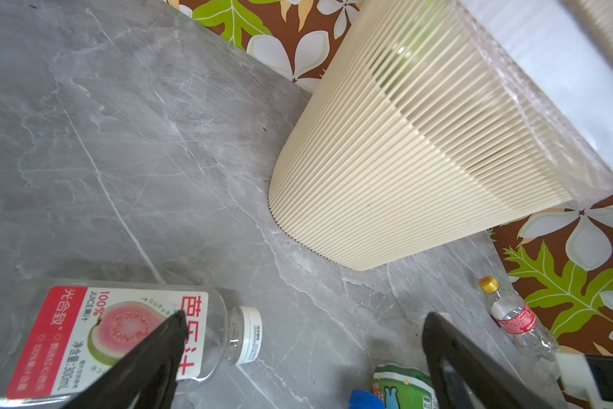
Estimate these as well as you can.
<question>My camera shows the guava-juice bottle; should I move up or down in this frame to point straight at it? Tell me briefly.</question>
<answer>Down from the camera's view.</answer>
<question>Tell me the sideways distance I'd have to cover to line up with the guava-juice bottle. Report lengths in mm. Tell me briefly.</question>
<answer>Roughly 137 mm to the left for the guava-juice bottle.</answer>
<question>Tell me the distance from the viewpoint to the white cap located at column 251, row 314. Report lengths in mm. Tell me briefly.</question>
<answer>That's 201 mm.</answer>
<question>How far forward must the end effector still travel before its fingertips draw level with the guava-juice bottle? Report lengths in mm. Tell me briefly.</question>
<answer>28 mm from the fingertips.</answer>
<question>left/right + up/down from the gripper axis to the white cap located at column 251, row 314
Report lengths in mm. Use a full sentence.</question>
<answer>Move the gripper 44 mm to the left and 89 mm down.</answer>
